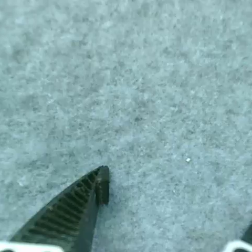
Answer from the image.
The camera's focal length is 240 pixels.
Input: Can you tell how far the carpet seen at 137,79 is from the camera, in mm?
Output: 119 mm.
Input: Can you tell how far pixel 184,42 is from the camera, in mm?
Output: 121 mm.
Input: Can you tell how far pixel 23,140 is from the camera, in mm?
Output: 113 mm.
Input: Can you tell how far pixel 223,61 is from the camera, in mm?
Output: 124 mm.
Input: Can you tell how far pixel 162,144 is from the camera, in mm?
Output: 121 mm.
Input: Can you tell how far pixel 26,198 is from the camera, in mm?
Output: 114 mm.
